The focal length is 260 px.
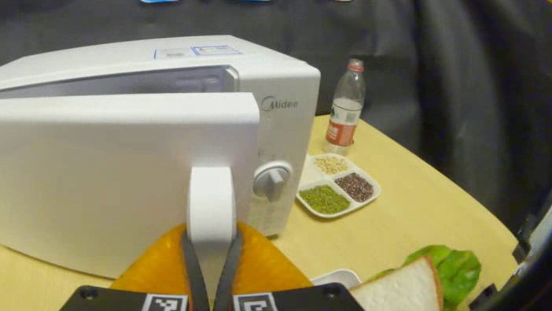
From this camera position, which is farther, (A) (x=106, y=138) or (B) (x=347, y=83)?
(B) (x=347, y=83)

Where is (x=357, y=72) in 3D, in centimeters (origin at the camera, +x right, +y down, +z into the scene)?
(16.9, -17.4, 45.4)

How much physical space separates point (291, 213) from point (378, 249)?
0.554 feet

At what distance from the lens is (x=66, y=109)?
0.095 m

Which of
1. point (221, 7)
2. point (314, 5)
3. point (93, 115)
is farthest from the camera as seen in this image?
point (314, 5)

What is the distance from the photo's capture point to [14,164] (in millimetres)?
98

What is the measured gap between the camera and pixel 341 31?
2.237ft

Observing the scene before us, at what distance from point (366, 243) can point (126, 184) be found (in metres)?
0.369

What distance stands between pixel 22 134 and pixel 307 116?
0.735 feet

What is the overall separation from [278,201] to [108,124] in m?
0.227

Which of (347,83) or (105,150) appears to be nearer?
(105,150)

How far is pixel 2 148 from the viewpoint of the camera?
89 mm

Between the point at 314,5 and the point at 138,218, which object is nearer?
the point at 138,218

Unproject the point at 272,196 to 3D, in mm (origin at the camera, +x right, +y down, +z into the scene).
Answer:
(-2, 49, 264)

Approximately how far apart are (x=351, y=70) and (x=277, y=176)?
1.075 ft

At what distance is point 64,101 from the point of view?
9.9 centimetres

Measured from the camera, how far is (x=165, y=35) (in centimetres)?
50.3

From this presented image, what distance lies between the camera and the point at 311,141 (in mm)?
598

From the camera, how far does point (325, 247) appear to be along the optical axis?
1.180 ft

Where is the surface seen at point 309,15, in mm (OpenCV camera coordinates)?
(124, -447, 626)

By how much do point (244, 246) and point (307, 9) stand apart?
730mm

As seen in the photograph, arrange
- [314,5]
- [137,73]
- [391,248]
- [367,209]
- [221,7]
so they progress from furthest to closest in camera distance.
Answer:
[314,5] → [221,7] → [367,209] → [391,248] → [137,73]

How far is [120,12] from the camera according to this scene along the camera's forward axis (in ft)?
1.351
